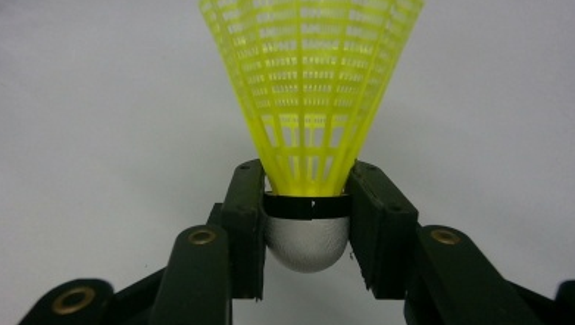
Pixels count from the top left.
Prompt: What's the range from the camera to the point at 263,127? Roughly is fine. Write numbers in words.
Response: eight centimetres

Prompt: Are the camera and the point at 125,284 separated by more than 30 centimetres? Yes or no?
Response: no

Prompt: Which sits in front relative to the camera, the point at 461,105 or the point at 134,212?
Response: the point at 134,212

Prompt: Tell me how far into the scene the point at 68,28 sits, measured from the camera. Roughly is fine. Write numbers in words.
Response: nineteen centimetres

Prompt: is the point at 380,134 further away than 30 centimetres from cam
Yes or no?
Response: no

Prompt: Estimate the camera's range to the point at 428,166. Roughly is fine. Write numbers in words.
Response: seventeen centimetres

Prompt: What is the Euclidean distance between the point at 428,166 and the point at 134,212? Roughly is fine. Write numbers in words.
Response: fifteen centimetres

